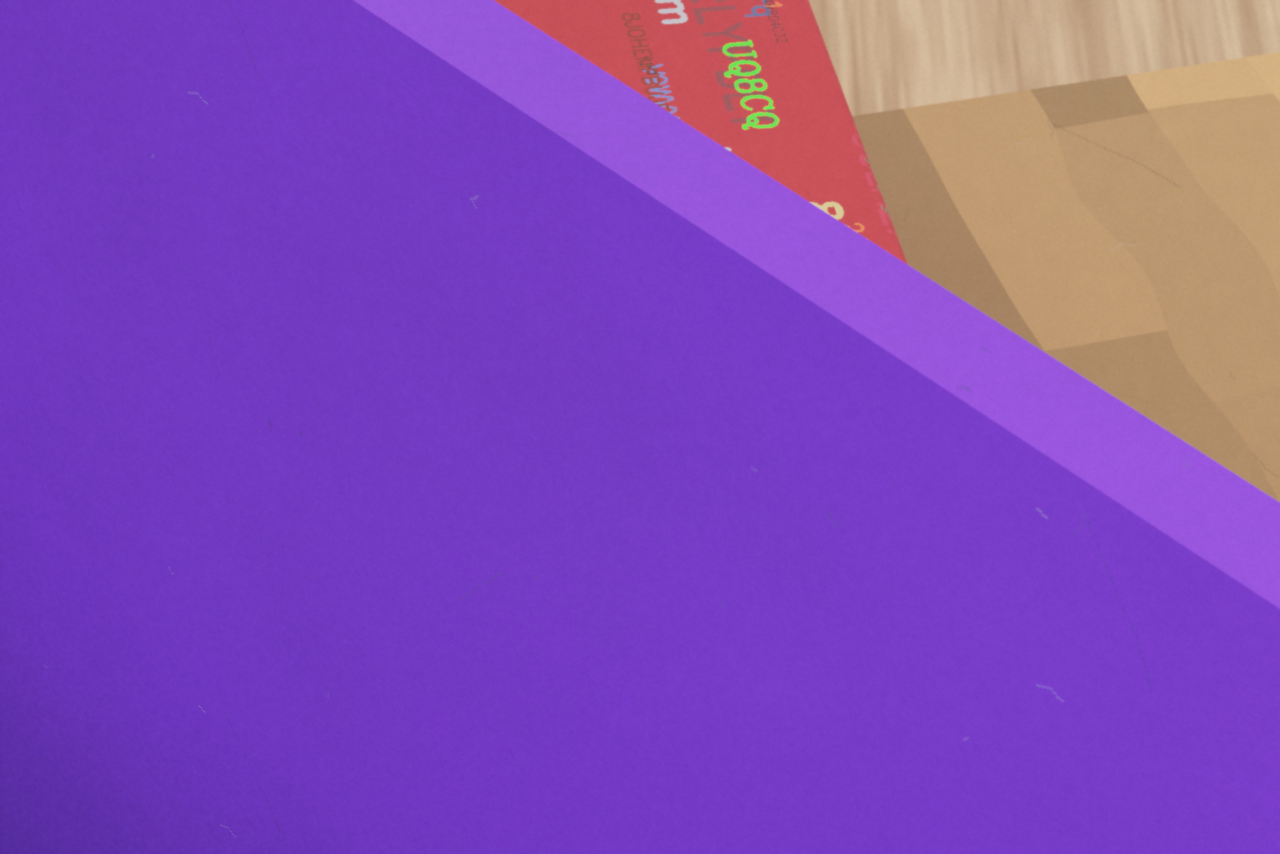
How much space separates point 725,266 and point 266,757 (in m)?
0.095

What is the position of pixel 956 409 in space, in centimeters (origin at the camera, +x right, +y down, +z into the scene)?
(1.9, -0.1, 21.8)

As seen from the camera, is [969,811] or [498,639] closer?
[969,811]

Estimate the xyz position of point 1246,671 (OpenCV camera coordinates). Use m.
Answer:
(0.035, 0.014, 0.210)

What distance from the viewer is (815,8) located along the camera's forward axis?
24.48 inches

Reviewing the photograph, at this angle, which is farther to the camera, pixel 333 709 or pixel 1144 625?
pixel 333 709

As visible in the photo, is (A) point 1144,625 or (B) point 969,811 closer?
(A) point 1144,625

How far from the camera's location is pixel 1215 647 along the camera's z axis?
8.31 inches

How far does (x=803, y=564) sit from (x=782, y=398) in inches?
0.51

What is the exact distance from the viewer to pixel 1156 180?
59.0cm

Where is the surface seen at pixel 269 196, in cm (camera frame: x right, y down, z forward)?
(-2.7, -1.7, 26.4)

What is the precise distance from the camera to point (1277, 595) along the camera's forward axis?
0.677 feet

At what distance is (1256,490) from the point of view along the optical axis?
0.213 m

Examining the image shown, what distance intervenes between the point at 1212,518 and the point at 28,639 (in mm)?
150

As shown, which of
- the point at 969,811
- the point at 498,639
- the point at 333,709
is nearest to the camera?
the point at 969,811

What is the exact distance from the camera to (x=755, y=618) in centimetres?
24.4

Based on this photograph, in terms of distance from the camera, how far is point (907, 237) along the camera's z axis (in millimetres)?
576

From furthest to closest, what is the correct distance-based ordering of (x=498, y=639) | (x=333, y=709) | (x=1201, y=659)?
(x=333, y=709) > (x=498, y=639) > (x=1201, y=659)

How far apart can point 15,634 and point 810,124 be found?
0.186 m

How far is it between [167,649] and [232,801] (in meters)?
0.015

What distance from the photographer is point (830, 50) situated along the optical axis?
2.012ft

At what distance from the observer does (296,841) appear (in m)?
0.310

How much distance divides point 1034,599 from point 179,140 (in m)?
0.082
